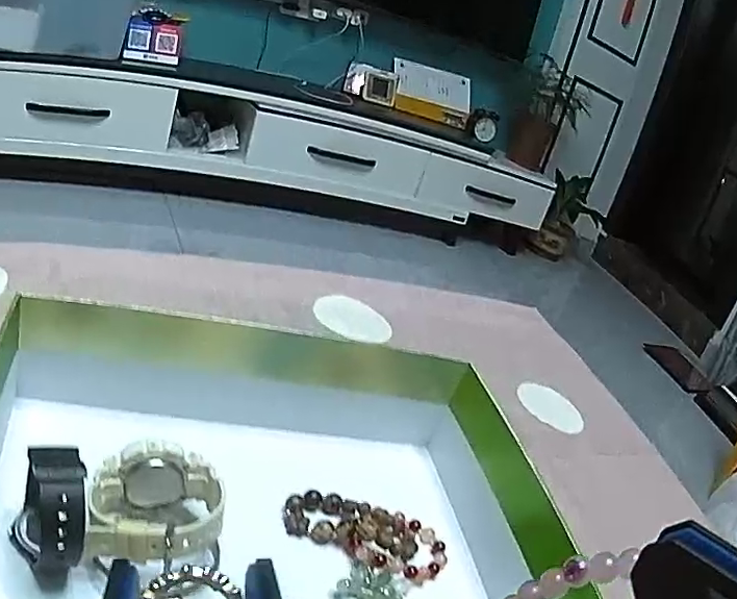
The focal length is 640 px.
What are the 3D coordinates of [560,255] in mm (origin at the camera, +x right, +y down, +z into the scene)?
(893, -222, 2867)

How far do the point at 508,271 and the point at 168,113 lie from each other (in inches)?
52.38

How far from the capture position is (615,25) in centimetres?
247.9

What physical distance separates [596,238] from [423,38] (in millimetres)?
1363

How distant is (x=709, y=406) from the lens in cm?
203.4

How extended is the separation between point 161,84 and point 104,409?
1.547 meters

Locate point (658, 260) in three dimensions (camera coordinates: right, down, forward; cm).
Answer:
(143.2, -23.7, 290.7)

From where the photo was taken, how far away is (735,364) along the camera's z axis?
7.068 ft

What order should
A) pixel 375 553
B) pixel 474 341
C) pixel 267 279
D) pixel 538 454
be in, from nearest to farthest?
pixel 375 553 → pixel 538 454 → pixel 267 279 → pixel 474 341

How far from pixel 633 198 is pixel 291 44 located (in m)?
1.790

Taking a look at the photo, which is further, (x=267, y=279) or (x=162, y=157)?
(x=162, y=157)

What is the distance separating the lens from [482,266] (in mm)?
2306

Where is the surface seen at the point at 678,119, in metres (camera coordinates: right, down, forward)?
(1.536, -0.901, 2.759)

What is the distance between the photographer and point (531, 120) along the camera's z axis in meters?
2.452

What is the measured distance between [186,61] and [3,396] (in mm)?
1828

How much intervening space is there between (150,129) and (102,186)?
239 mm

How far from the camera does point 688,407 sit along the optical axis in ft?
6.513

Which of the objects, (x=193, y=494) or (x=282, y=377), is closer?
(x=193, y=494)

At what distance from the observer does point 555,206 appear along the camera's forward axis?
8.803ft

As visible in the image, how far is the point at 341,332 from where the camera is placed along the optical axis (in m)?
0.536

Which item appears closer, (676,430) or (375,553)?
(375,553)

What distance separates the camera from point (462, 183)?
2.237 m

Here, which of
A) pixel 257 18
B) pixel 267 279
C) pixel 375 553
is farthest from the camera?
pixel 257 18
